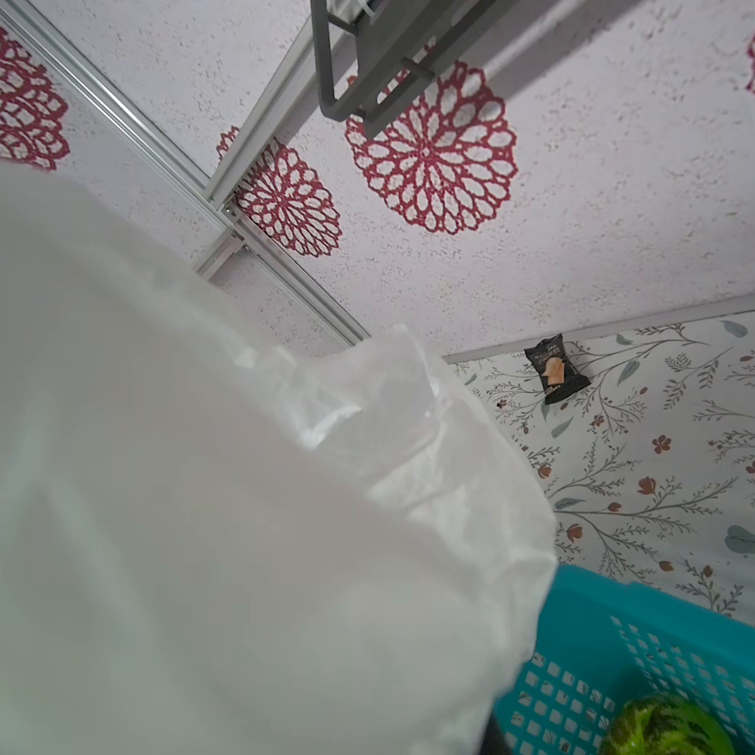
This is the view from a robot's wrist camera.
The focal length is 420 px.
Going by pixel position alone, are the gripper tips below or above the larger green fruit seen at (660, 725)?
Above
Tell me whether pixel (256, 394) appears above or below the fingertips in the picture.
Above
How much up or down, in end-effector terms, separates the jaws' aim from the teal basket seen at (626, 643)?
Down: 16.4 centimetres
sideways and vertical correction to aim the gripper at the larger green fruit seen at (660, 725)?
Right: 12.2 centimetres and down: 16.6 centimetres
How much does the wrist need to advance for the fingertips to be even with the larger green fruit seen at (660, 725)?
6.0 centimetres
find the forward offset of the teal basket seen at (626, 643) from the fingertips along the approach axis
9.9 centimetres
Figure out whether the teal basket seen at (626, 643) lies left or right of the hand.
Right
